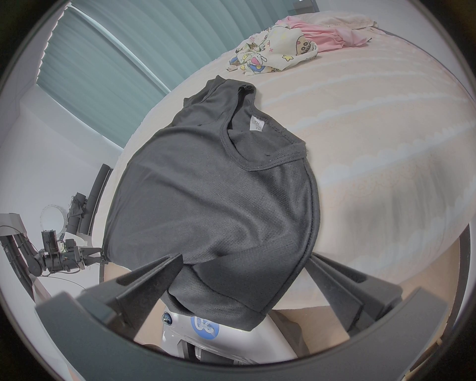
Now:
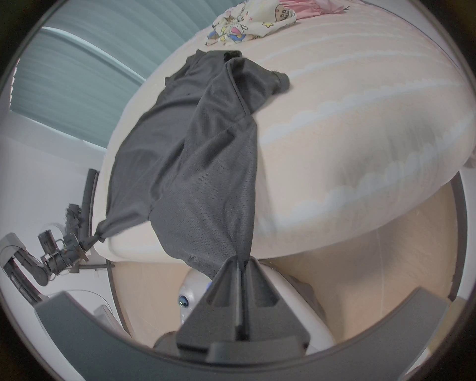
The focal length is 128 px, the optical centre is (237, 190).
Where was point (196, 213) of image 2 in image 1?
[185, 257]
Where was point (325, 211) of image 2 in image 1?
[306, 288]
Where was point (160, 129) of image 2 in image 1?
[169, 155]
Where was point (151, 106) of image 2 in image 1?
[167, 124]
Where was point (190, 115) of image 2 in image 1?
[197, 149]
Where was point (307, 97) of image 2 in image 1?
[314, 156]
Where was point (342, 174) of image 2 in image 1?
[332, 254]
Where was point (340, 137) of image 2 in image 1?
[340, 212]
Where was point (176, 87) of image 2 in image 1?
[192, 111]
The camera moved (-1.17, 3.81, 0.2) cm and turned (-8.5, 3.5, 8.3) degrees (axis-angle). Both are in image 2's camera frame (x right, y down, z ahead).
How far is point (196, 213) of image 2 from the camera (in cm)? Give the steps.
Same point in image 1: (185, 257)
Lens distortion: too large to triangulate
Estimated depth ~ 13.0 cm
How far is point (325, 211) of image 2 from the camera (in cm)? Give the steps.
Same point in image 1: (306, 288)
Lens distortion: too large to triangulate
Estimated depth ~ 8.8 cm
